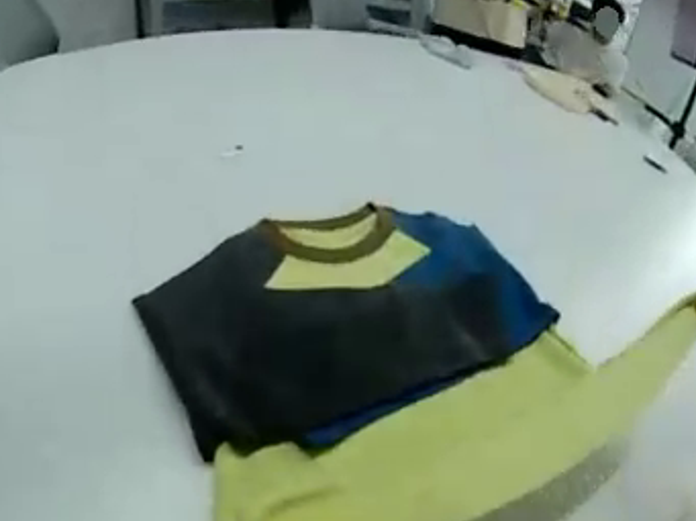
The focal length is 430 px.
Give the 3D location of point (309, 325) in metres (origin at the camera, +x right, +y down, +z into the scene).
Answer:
(-0.029, 0.049, 0.322)

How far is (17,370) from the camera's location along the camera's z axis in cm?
24.0

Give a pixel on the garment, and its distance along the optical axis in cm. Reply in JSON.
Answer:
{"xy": [350, 332], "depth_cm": 32.7}

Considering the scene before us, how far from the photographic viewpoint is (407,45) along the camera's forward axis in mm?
1102

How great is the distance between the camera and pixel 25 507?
0.18 metres

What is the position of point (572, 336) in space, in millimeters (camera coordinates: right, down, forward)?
(237, 65, 404)

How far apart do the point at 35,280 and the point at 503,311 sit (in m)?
0.42

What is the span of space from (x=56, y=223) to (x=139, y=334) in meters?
0.17

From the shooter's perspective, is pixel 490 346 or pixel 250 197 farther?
pixel 250 197

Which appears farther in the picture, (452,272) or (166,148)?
(166,148)

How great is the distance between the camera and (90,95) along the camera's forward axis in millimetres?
579

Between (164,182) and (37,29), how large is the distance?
1713mm

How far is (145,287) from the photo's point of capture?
12.73 inches

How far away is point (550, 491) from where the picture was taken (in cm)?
26.8

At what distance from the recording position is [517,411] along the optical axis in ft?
1.05

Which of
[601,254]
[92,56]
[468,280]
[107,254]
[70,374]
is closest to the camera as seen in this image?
[70,374]

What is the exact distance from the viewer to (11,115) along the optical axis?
20.24 inches

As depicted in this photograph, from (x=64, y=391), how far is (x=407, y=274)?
0.30 meters

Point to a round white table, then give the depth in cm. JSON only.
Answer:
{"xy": [33, 260], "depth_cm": 31.7}
